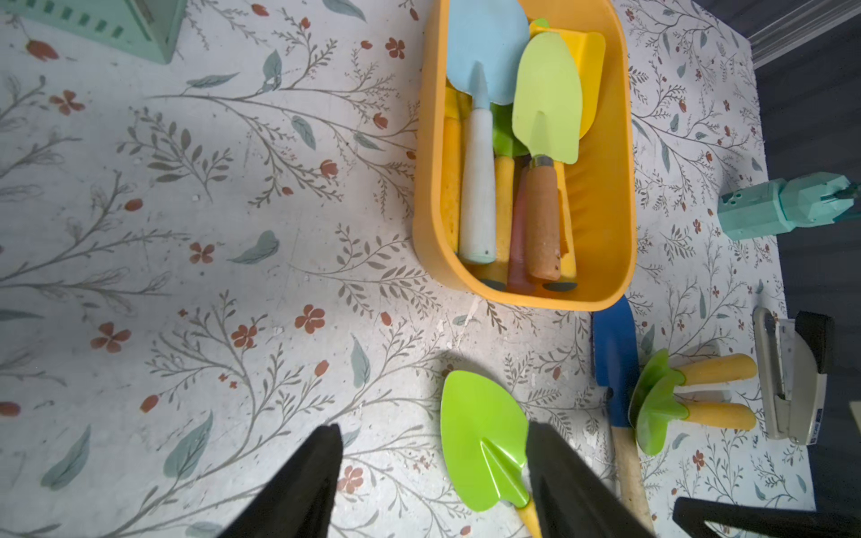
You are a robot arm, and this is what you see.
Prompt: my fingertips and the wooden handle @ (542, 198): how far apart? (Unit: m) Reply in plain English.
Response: Measured at the fingertips, my distance to the wooden handle @ (542, 198) is 0.174 m.

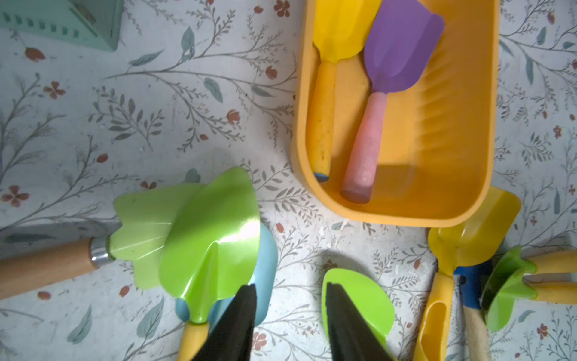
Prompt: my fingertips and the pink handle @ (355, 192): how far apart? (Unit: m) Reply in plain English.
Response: Measured at the fingertips, my distance to the pink handle @ (355, 192) is 0.096 m.

